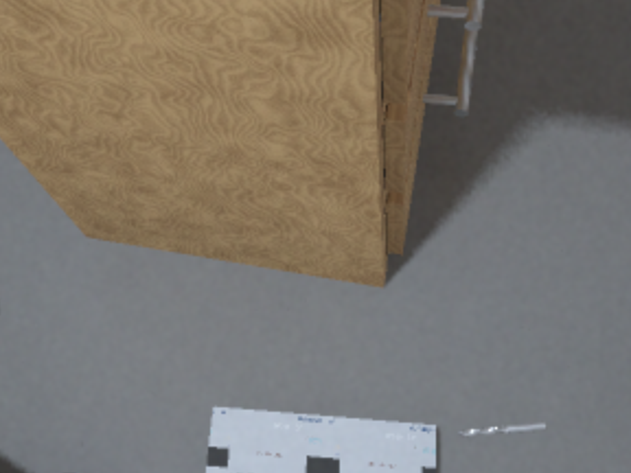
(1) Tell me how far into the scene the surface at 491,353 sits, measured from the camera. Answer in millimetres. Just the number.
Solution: 629
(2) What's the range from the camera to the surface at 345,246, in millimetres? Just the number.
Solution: 586
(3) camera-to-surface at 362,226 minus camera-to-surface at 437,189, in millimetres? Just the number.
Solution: -137
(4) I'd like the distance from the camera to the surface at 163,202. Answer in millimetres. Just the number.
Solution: 577
